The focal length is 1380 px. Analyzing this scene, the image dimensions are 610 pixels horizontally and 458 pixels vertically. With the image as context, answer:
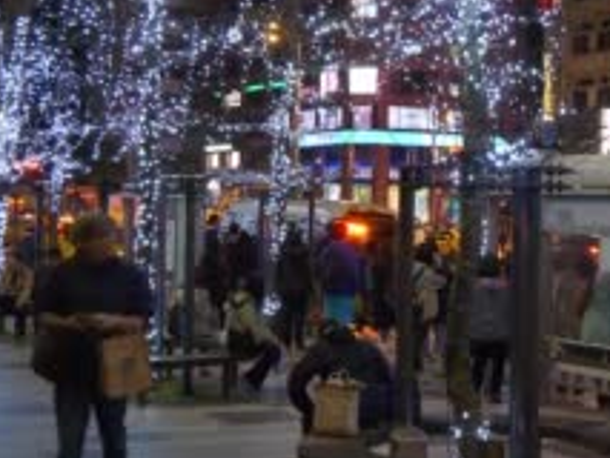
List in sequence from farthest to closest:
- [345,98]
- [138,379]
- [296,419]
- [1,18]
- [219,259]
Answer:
1. [345,98]
2. [1,18]
3. [219,259]
4. [296,419]
5. [138,379]

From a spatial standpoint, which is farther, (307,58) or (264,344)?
(307,58)

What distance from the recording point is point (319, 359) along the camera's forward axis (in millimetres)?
10201

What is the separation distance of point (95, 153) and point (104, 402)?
25.8 meters

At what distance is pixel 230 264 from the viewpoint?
67.2ft

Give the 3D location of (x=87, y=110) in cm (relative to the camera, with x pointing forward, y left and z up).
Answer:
(3153, 475, 265)

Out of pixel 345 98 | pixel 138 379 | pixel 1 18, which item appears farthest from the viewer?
pixel 345 98

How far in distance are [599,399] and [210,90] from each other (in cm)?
3120

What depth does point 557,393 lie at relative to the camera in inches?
574

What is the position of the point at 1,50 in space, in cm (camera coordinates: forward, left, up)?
(2768, 578, 347)

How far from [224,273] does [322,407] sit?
1164cm

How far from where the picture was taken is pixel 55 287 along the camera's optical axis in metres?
7.82

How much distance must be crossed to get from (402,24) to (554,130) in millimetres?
13488

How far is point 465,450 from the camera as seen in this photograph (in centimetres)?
861

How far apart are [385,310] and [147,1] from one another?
5.91m

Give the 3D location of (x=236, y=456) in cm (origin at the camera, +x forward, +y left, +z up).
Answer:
(1084, 51, -175)

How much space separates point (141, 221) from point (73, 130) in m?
12.8

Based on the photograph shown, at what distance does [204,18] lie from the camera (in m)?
46.4

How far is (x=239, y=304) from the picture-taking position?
47.1 feet

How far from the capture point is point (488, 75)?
11.8m

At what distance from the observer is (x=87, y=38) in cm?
3292

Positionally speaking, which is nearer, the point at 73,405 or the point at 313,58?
the point at 73,405

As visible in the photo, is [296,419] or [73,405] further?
[296,419]
